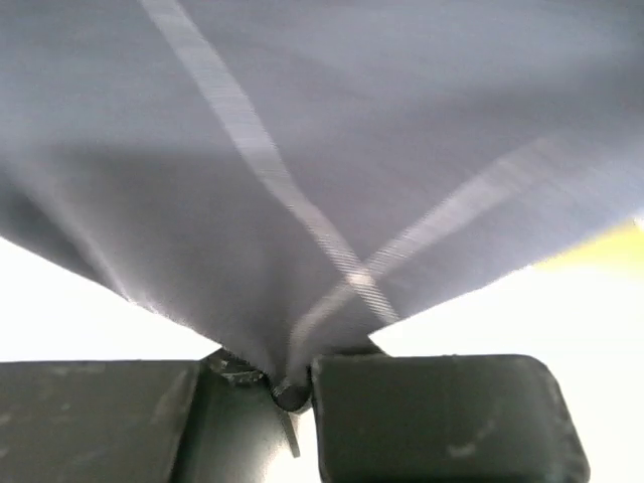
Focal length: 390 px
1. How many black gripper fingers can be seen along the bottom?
Two
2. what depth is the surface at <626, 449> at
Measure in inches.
I'd say 10.0 inches.
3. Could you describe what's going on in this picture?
A dark grey cloth with lighter crossing stripes fills the upper part of the view, and its lower corner hangs between two black gripper fingers. The background is very bright and washed out, with a patch of yellow at the right.
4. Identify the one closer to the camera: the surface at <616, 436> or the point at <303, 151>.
The point at <303, 151> is nearer.
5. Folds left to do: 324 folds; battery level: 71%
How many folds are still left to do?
There are 324 folds left to do.
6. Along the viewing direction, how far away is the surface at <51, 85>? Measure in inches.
6.1 inches, roughly.
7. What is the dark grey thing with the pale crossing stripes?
A piece of cloth
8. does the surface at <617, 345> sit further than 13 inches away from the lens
No.
